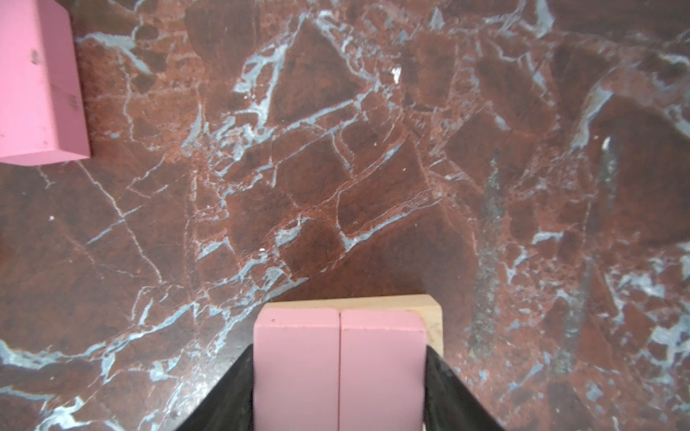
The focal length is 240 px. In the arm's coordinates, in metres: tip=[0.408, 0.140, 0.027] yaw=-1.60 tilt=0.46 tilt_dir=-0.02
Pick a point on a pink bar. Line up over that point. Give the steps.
Pink bar: at (295, 334)
Going straight down, the gripper lands at: (333, 356)
Offset right in the picture ~ -0.013 m
Offset up in the picture ~ 0.013 m
Picture right, in the arm's axes = (cos(yaw), sin(yaw)) = (cos(-1.60), sin(-1.60)) = (-0.029, -1.000)
Picture up, in the arm's axes = (-sin(yaw), cos(yaw)) = (1.000, -0.029)
Move = offset right * picture right + offset up * picture up = -0.013 * (-0.029, -1.000) + 0.013 * (1.000, -0.029) = (0.013, 0.013) m
Target = tip + move = (0.408, 0.140) + (0.013, 0.013) = (0.421, 0.153) m
Distance to move = sqrt(0.013**2 + 0.013**2) = 0.018 m
Lined up before moving (within 0.02 m)? 0.018 < 0.02, so yes
